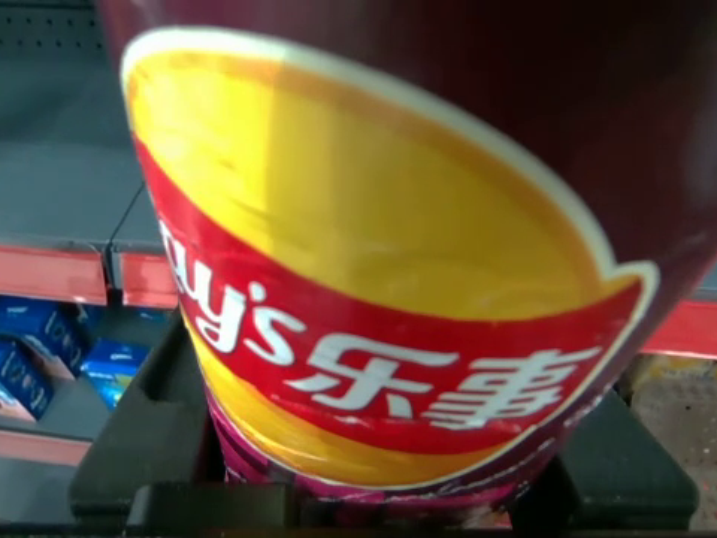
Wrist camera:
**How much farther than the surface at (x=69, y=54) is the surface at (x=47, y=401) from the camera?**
approximately 0.122 m

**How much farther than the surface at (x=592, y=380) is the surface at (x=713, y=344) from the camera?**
approximately 0.292 m

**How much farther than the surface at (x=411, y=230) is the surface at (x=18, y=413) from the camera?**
approximately 0.602 m

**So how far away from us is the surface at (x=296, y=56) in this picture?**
approximately 0.036 m

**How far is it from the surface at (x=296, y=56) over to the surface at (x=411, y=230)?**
approximately 0.017 m

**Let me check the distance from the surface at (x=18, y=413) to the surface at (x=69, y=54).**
approximately 0.486 m

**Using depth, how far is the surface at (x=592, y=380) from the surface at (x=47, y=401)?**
approximately 0.794 m

